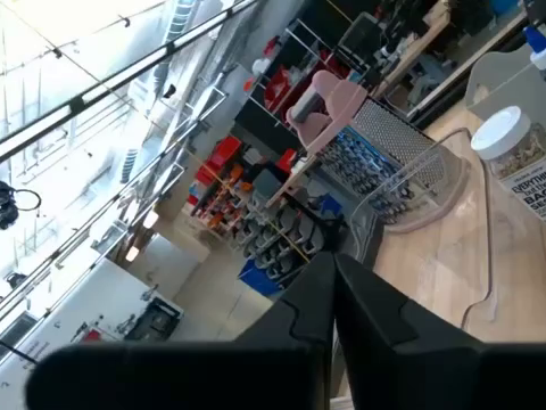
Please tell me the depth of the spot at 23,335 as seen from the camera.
Approx. 407.4 centimeters

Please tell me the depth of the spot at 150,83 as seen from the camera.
Approx. 458.4 centimeters

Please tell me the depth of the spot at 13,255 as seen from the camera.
Approx. 420.2 centimeters

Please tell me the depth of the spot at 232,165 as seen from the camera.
Approx. 305.7 centimeters

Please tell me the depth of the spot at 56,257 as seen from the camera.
Approx. 434.3 centimeters

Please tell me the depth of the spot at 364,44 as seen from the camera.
Approx. 368.8 centimeters

